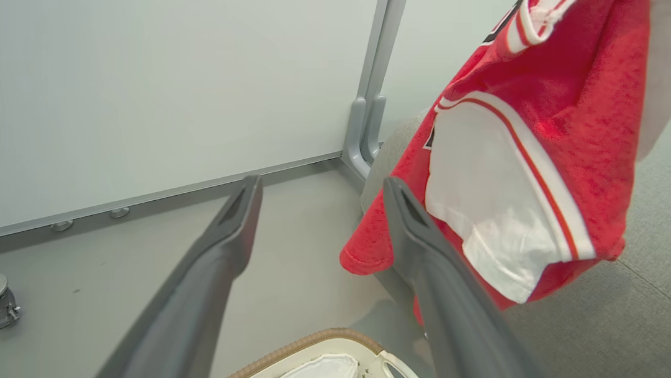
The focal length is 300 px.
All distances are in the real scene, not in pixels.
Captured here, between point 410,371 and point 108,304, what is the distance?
50.8cm

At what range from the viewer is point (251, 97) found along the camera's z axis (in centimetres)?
59.8

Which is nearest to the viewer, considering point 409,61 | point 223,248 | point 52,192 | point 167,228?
point 223,248

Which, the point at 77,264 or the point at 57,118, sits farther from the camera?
the point at 77,264

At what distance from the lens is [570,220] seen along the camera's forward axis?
0.183 metres

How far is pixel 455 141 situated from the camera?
236 mm

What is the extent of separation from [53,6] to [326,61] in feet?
1.512

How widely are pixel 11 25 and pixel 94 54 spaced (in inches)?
3.89

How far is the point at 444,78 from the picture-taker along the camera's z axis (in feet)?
2.924

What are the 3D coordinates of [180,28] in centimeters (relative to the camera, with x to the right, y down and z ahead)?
(-24.9, -25.8, 46.0)

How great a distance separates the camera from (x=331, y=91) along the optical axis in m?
0.702

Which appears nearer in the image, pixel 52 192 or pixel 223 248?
pixel 223 248

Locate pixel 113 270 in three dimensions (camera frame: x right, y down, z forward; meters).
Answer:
(-0.428, 0.158, 0.540)

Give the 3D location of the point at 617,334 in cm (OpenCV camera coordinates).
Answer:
(28.9, 15.0, 30.8)

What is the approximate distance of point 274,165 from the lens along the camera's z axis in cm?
74.1

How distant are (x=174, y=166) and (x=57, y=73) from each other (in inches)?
9.58

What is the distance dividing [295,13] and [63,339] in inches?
26.96

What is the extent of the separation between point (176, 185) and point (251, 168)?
170mm

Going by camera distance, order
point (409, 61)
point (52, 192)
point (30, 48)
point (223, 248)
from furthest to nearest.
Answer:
point (409, 61) → point (52, 192) → point (30, 48) → point (223, 248)

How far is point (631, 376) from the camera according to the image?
29.9 cm

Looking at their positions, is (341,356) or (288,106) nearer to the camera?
(341,356)

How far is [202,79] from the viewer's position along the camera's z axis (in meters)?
0.526

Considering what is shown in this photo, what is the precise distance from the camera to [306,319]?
1.791 feet
